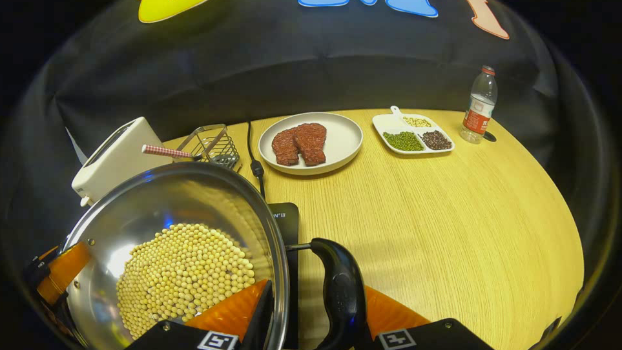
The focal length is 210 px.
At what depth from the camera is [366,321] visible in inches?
2.91

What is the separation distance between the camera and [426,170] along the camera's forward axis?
0.343m

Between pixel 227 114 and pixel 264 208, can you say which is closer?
pixel 264 208

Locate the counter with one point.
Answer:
(457,219)

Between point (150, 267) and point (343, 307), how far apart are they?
8.13 inches

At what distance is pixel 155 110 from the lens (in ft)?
1.498

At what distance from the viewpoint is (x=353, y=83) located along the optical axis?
0.472 m

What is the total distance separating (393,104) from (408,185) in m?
0.311

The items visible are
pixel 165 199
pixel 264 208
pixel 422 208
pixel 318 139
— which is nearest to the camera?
pixel 264 208

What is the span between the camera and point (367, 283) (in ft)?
0.691

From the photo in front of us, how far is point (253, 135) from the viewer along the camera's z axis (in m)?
0.488

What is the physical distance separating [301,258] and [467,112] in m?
0.498

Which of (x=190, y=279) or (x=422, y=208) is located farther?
(x=422, y=208)

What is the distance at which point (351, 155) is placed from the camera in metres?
0.353

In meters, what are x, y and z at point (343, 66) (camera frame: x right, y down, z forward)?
(0.081, -0.299, 0.438)

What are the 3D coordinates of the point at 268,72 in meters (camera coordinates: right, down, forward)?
(-0.099, -0.285, 0.442)

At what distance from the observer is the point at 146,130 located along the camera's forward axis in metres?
0.323

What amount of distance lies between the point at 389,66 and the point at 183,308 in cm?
62.4
